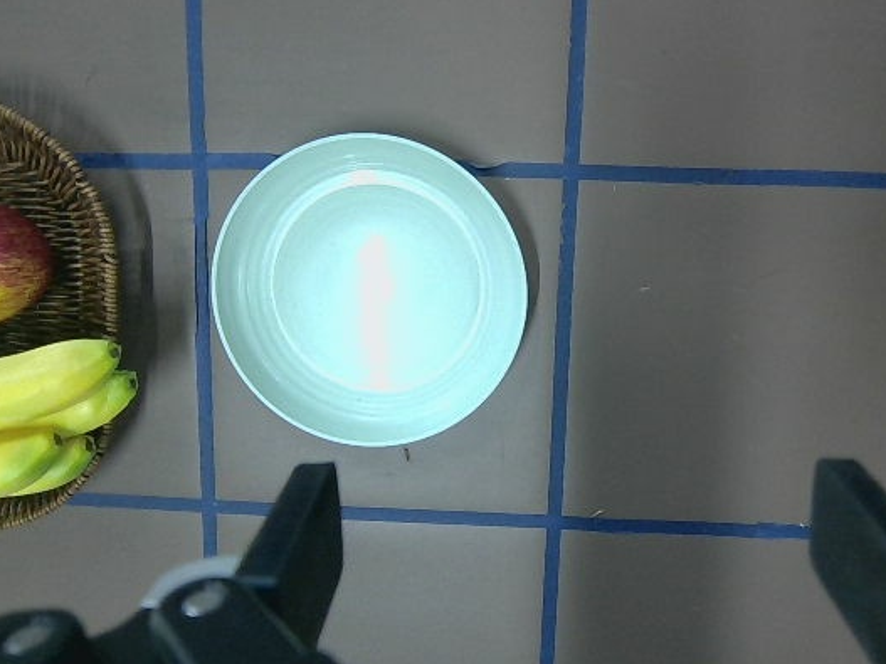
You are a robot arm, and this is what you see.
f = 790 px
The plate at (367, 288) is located 37 cm from the end effector's fingertips.
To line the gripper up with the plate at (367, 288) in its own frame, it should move 12 cm to the left and 4 cm down.
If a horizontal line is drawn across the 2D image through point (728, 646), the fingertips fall above it.
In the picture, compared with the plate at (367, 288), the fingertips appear lower.
